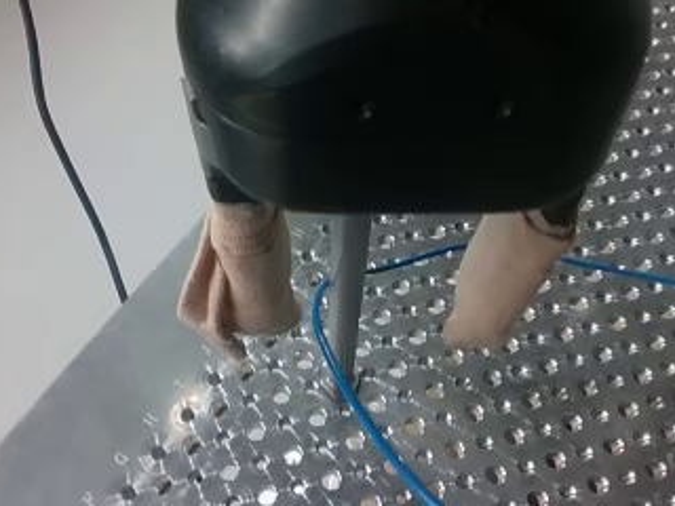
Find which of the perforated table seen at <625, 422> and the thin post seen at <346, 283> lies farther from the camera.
The more distant is the perforated table.

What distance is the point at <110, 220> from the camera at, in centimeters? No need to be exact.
It's about 35 centimeters away.

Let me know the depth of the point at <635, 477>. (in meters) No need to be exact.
0.28 meters from the camera.

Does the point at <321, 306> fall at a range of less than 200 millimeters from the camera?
nope

